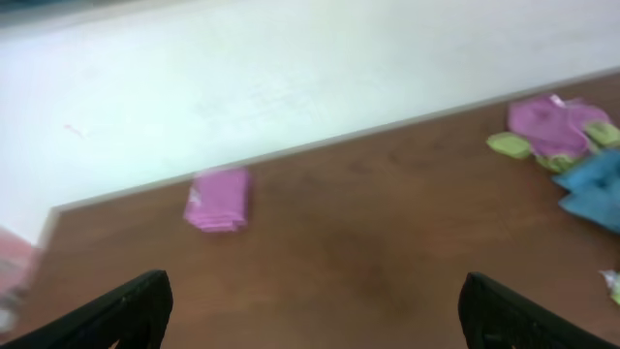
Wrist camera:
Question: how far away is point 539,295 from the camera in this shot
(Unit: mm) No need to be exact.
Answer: 500 mm

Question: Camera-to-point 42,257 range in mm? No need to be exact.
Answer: 673 mm

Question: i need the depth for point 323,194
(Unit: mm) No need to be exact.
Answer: 687 mm

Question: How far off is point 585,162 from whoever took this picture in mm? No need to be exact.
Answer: 587 mm

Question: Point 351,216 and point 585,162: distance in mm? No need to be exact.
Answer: 453 mm

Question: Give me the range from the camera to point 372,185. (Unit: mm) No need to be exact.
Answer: 684 mm

